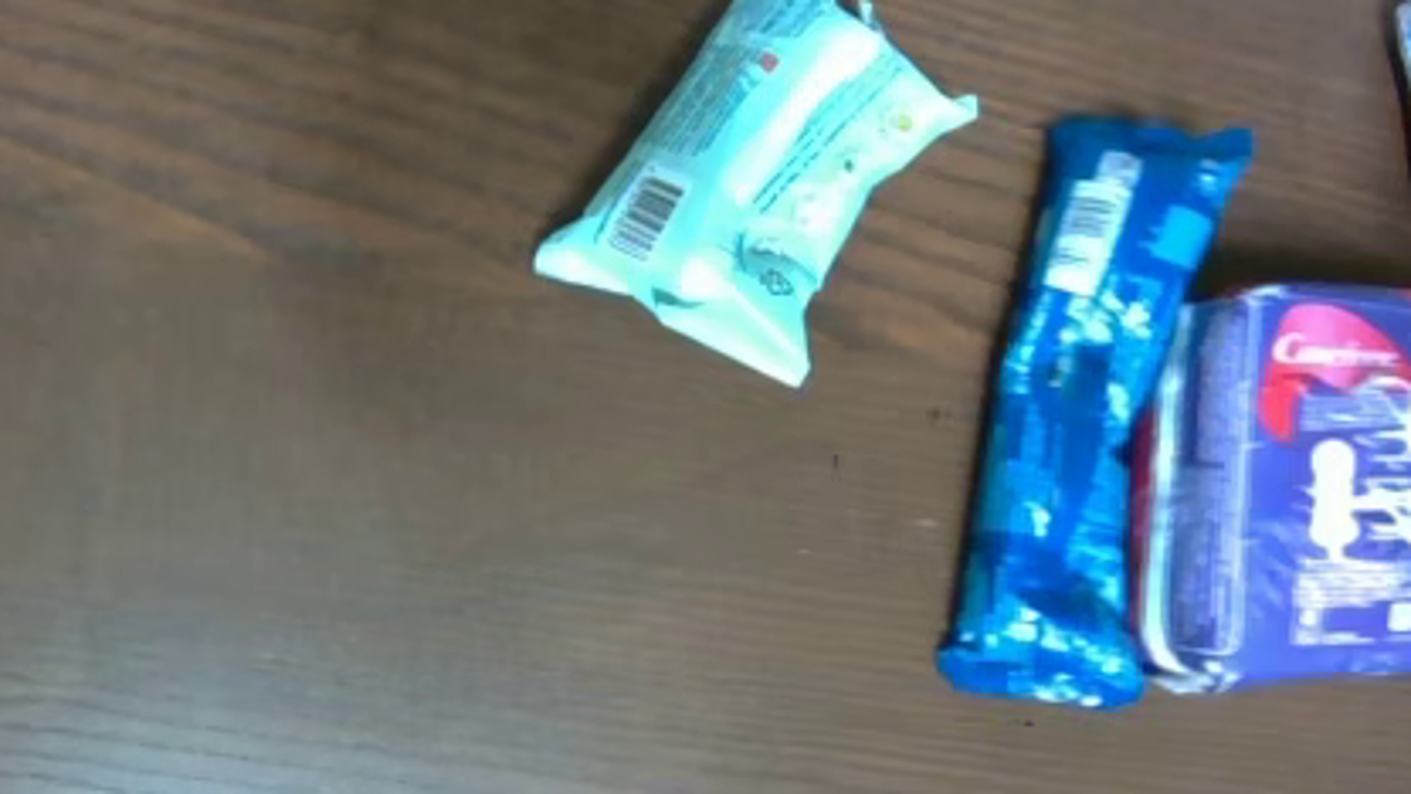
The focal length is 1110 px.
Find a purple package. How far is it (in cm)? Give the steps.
Location: (1324, 561)
Edges: (1338, 286), (1338, 673)
Size in pixels = 673 − 286 = 387 px
Real size ≈ 11.7 cm
Depth = focal length × real size / size in pixels = 1110 × 11.7 / 387 = 33.6 cm
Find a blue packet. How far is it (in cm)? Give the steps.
Location: (1141, 178)
Edges: (1035, 697), (1150, 125)
Size in pixels = √((1150 − 1035)² + (697 − 125)²) = 583 px
Real size ≈ 18.7 cm
Depth = focal length × real size / size in pixels = 1110 × 18.7 / 583 = 35.6 cm
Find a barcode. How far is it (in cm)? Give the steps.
Location: (646, 218)
Edges: (627, 251), (664, 178)
Size in pixels = √((664 − 627)² + (251 − 178)²) = 82 px
Real size ≈ 2.3 cm
Depth = focal length × real size / size in pixels = 1110 × 2.3 / 82 = 31.1 cm
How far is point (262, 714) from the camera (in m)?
0.316
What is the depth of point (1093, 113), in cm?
37.5
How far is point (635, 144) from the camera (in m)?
0.325
